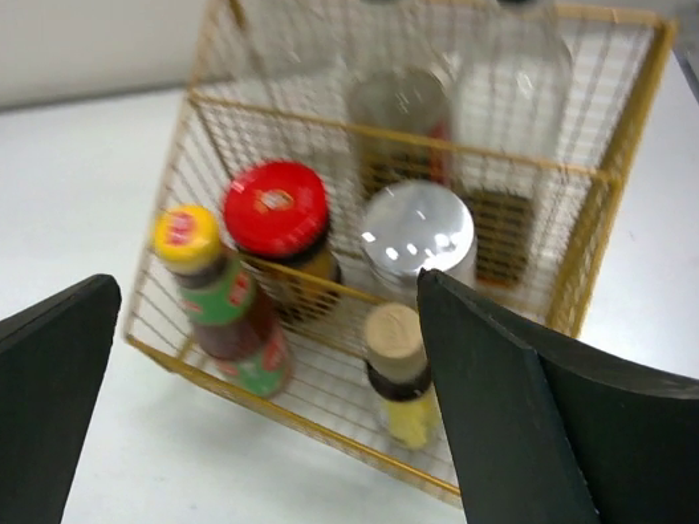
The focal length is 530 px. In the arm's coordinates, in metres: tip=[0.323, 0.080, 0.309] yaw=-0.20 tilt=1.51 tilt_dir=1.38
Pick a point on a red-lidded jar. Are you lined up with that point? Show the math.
Red-lidded jar: at (276, 210)
Where the gripper would land, going straight down: (356, 437)
Gap right in the picture: about -0.029 m
Gap up in the picture: about 0.116 m
Picture right, in the arm's axes = (cos(yaw), sin(yaw)) = (cos(-0.20), sin(-0.20)) = (0.980, -0.199)
Picture up, in the arm's axes = (-sin(yaw), cos(yaw)) = (0.199, 0.980)
Move = gap right * picture right + gap up * picture up = -0.029 * (0.980, -0.199) + 0.116 * (0.199, 0.980) = (-0.005, 0.119) m
Target = tip + move = (0.323, 0.080) + (-0.005, 0.119) = (0.318, 0.199) m
Length of the move = sqrt((-0.005)^2 + 0.119^2) = 0.119 m
Lined up (within 0.02 m)? 0.119 >= 0.02, so no
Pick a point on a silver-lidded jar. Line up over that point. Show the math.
Silver-lidded jar: at (418, 228)
Where the gripper would land, going straight down: (356, 437)
Gap right in the picture: about 0.050 m
Gap up in the picture: about 0.079 m
Picture right, in the arm's axes = (cos(yaw), sin(yaw)) = (cos(-0.20), sin(-0.20)) = (0.980, -0.199)
Picture up, in the arm's axes = (-sin(yaw), cos(yaw)) = (0.199, 0.980)
Move = gap right * picture right + gap up * picture up = 0.050 * (0.980, -0.199) + 0.079 * (0.199, 0.980) = (0.065, 0.067) m
Target = tip + move = (0.323, 0.080) + (0.065, 0.067) = (0.388, 0.147) m
Length of the move = sqrt(0.065^2 + 0.067^2) = 0.093 m
Lined up to begin with (within 0.02 m)? 0.093 >= 0.02, so no
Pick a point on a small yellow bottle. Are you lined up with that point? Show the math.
Small yellow bottle: at (395, 377)
Where the gripper would land, going straight down: (356, 437)
Gap right in the picture: about 0.028 m
Gap up in the picture: about 0.012 m
Picture right, in the arm's axes = (cos(yaw), sin(yaw)) = (cos(-0.20), sin(-0.20)) = (0.980, -0.199)
Picture up, in the arm's axes = (-sin(yaw), cos(yaw)) = (0.199, 0.980)
Move = gap right * picture right + gap up * picture up = 0.028 * (0.980, -0.199) + 0.012 * (0.199, 0.980) = (0.030, 0.006) m
Target = tip + move = (0.323, 0.080) + (0.030, 0.006) = (0.353, 0.086) m
Length of the move = sqrt(0.030^2 + 0.006^2) = 0.031 m
Lined up (within 0.02 m)? 0.031 >= 0.02, so no
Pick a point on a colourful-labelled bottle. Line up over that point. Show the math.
Colourful-labelled bottle: at (223, 297)
Where the gripper would land, going straight down: (356, 437)
Gap right in the picture: about -0.054 m
Gap up in the picture: about 0.056 m
Picture right, in the arm's axes = (cos(yaw), sin(yaw)) = (cos(-0.20), sin(-0.20)) = (0.980, -0.199)
Picture up, in the arm's axes = (-sin(yaw), cos(yaw)) = (0.199, 0.980)
Move = gap right * picture right + gap up * picture up = -0.054 * (0.980, -0.199) + 0.056 * (0.199, 0.980) = (-0.042, 0.066) m
Target = tip + move = (0.323, 0.080) + (-0.042, 0.066) = (0.281, 0.146) m
Length of the move = sqrt((-0.042)^2 + 0.066^2) = 0.078 m
Lined up to begin with (within 0.02 m)? 0.078 >= 0.02, so no
